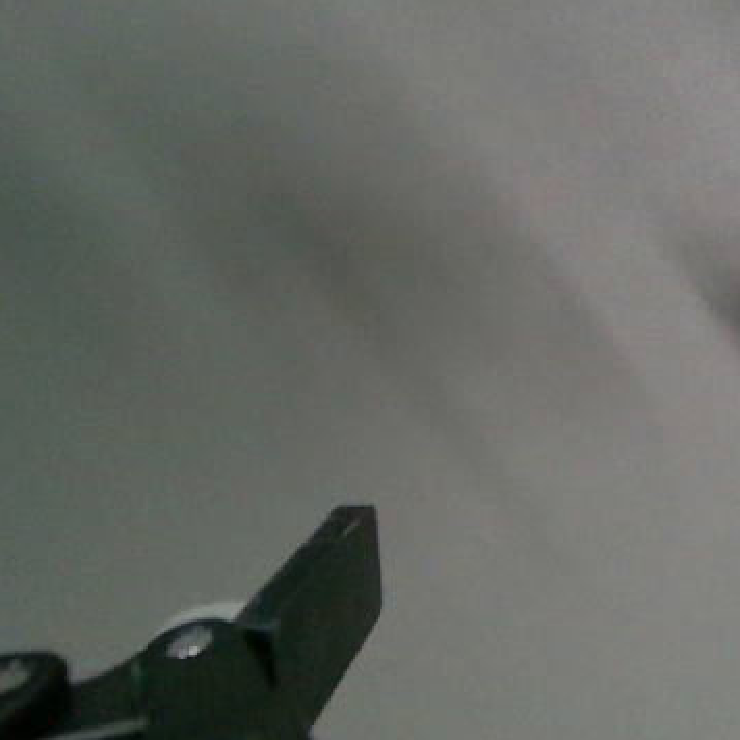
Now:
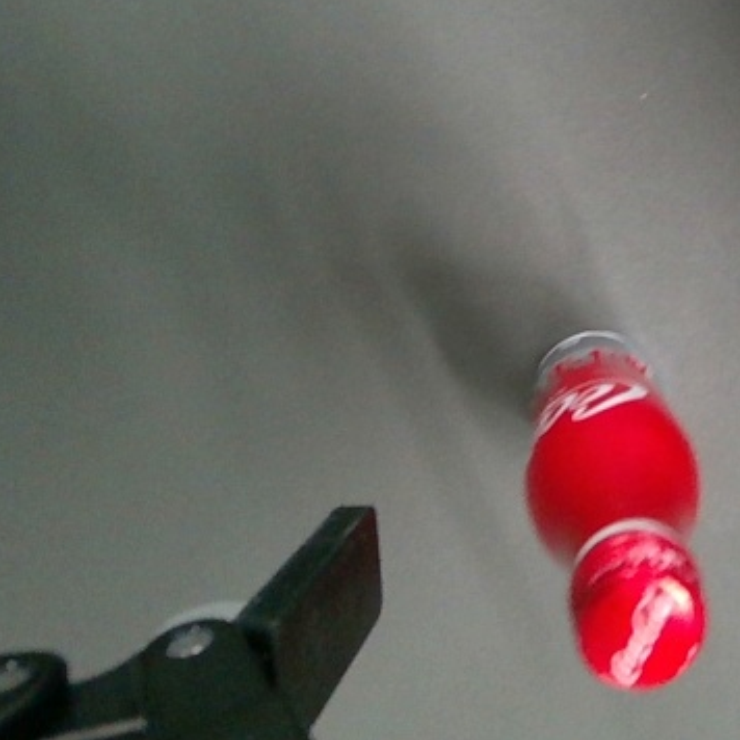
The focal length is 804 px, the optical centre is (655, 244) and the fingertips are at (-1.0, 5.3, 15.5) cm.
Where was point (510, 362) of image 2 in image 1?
out of view
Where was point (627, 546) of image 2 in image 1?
out of view
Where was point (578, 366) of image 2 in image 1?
out of view
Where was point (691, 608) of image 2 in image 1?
out of view
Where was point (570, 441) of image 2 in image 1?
out of view
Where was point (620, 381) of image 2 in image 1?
out of view
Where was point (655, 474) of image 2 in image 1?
out of view
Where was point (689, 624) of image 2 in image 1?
out of view
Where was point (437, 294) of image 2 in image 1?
[695, 263]
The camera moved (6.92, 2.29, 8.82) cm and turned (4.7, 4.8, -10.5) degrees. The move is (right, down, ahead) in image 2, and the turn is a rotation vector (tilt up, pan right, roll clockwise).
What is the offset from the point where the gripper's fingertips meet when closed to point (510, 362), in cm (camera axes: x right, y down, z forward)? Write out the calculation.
Match in image 1: out of view, so can't triangulate
Depth ≈ 32.6 cm
Right of the camera = (x - centre x) · depth / focal length = (510 - 655) · 32.6 / 804 = -5.9 cm
Down from the camera = (y - centre y) · depth / focal length = (362 - 244) · 32.6 / 804 = 4.8 cm
From the fingertips = (right, down, depth) - fingertips = (-5.9, 4.8, 32.6) - (-1.0, 5.3, 15.5) = (-4.9, -0.5, 17.1) cm
Is that point where the fingertips would close? no
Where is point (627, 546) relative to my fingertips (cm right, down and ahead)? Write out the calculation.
Match in image 1: out of view, so can't triangulate
Depth ≈ 16.0 cm
Right of the camera = (x - centre x) · depth / focal length = (627 - 655) · 16.0 / 804 = -0.6 cm
Down from the camera = (y - centre y) · depth / focal length = (546 - 244) · 16.0 / 804 = 6.0 cm
From the fingertips = (right, down, depth) - fingertips = (-0.6, 6.0, 16.0) - (-1.0, 5.3, 15.5) = (0.4, 0.7, 0.5) cm
Is that point where the fingertips would close? yes
